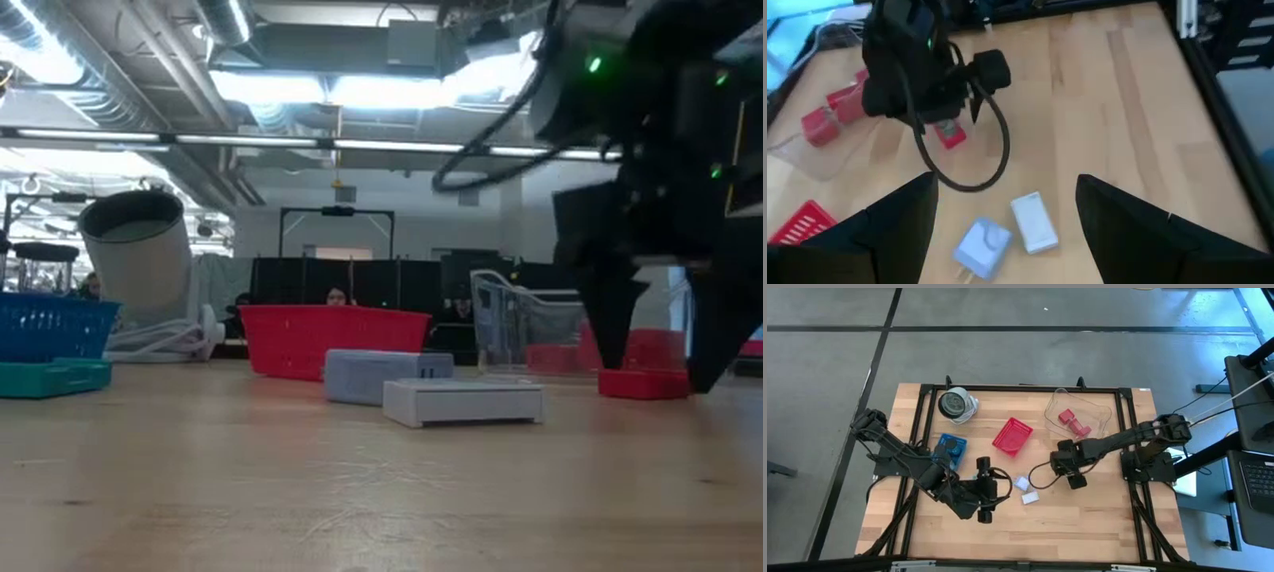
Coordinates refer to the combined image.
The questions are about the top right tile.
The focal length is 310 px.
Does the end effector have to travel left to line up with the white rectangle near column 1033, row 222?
No
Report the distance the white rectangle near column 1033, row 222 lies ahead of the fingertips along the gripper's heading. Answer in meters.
Approx. 0.191 meters.
